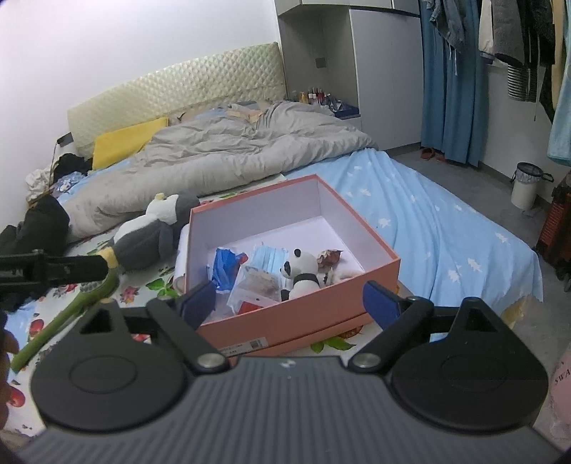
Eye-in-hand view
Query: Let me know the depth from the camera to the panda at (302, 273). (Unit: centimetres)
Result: Roughly 42.4 centimetres from the viewpoint.
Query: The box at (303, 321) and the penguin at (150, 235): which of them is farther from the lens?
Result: The penguin is deeper.
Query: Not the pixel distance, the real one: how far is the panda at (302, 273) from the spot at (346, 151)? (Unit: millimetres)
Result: 666 millimetres
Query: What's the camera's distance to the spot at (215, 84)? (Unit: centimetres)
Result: I'd estimate 176.0 centimetres.
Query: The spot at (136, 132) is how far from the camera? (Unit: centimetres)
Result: Around 161.3 centimetres.
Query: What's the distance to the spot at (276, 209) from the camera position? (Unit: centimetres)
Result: Roughly 62.4 centimetres.
